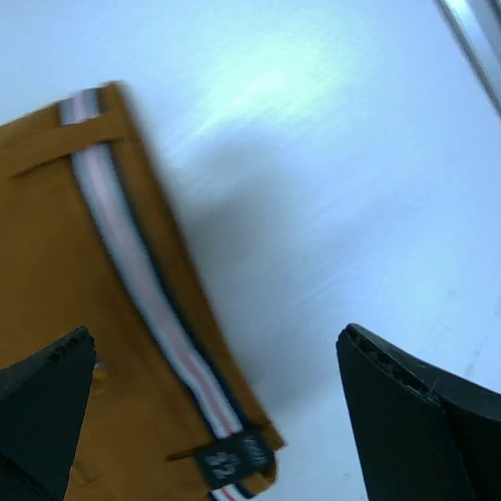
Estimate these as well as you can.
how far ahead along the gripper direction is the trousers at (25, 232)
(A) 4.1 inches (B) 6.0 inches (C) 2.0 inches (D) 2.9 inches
(C)
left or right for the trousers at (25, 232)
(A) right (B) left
(B)
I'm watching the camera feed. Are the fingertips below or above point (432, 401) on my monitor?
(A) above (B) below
(A)
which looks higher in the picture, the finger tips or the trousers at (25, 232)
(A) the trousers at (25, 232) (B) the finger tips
(A)
